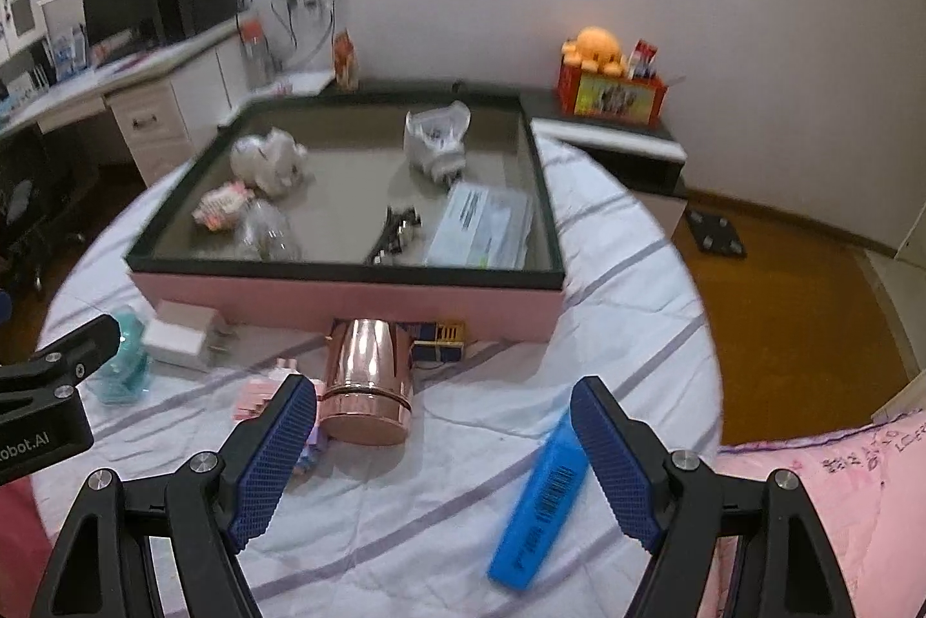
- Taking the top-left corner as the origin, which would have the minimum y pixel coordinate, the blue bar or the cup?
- the cup
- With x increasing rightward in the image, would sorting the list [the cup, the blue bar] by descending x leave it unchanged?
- no
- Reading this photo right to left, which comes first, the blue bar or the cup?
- the blue bar
